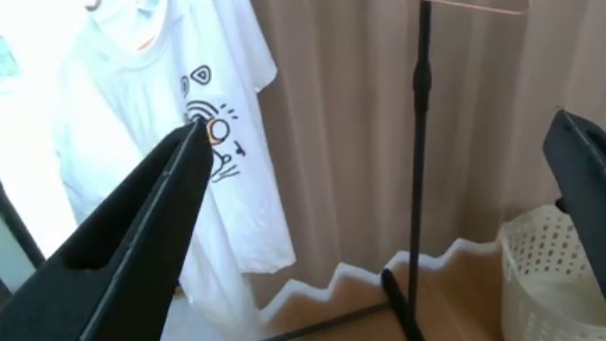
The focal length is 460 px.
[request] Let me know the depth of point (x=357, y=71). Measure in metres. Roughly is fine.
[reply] 1.02 metres
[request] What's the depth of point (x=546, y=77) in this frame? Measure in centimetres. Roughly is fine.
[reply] 115 centimetres
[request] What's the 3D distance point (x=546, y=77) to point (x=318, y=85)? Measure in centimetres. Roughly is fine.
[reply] 63 centimetres
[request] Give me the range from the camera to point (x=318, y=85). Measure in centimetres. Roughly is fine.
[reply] 102 centimetres
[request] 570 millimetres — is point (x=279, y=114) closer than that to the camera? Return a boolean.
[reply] false
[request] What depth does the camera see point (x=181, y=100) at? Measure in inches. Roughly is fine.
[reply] 28 inches
